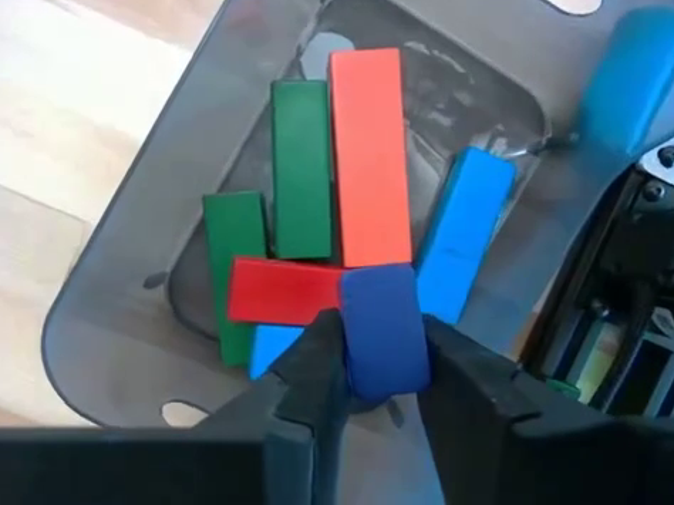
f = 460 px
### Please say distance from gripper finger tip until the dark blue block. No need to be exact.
2 cm.

